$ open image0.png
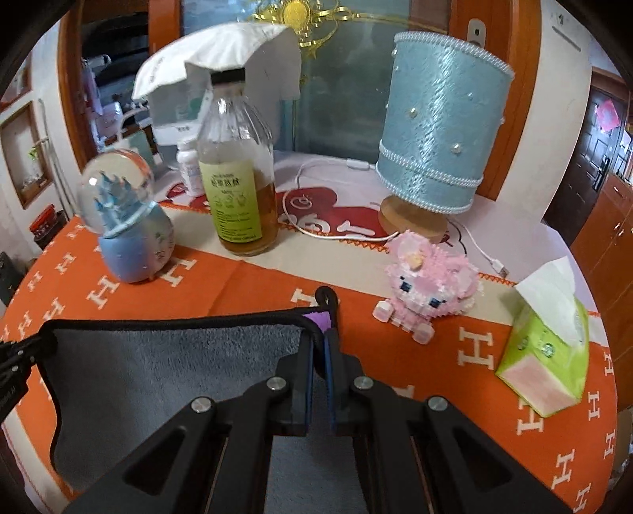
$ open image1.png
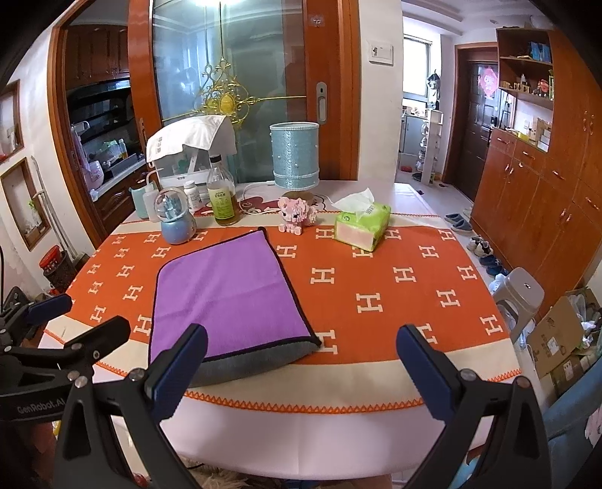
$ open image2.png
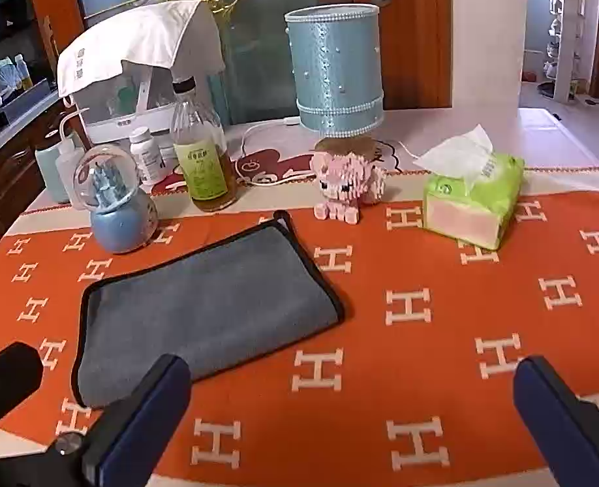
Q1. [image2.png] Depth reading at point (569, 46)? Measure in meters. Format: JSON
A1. {"result_m": 2.204}

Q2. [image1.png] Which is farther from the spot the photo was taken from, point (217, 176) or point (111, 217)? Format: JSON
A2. {"result": "point (111, 217)"}

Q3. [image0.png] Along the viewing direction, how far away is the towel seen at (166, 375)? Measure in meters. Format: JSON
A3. {"result_m": 0.163}

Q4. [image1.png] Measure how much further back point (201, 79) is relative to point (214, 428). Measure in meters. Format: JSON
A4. {"result_m": 0.386}

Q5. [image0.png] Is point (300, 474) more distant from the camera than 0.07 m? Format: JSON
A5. {"result": true}

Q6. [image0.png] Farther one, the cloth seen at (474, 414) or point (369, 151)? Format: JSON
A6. {"result": "point (369, 151)"}

